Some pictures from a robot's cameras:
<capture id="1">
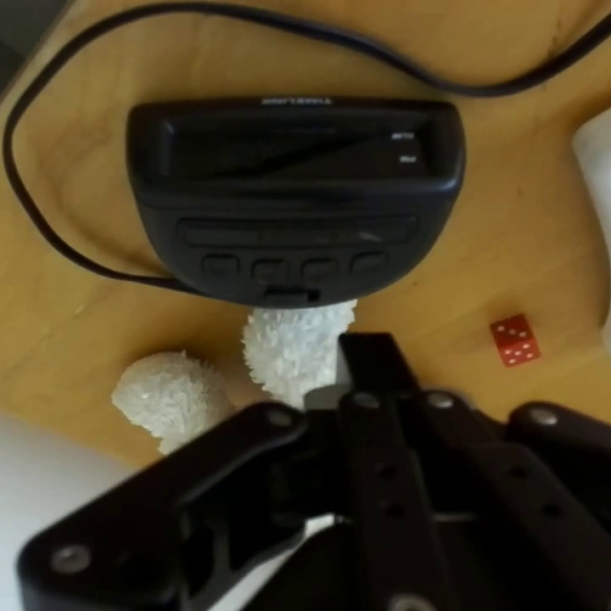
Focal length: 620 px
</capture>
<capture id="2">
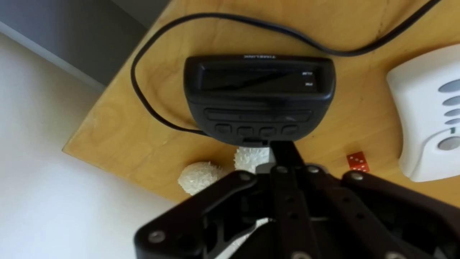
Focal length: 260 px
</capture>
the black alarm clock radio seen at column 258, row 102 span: 90 millimetres.
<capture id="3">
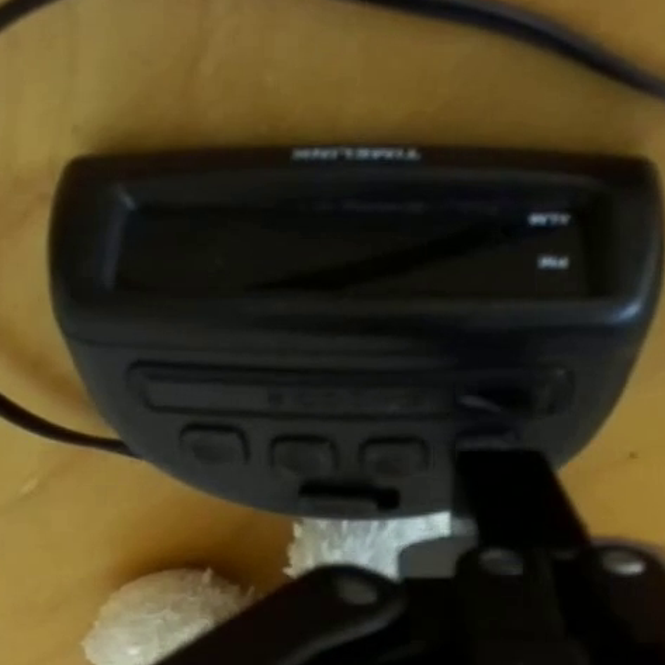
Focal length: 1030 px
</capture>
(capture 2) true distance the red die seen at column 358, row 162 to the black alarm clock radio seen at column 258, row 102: 147 millimetres.
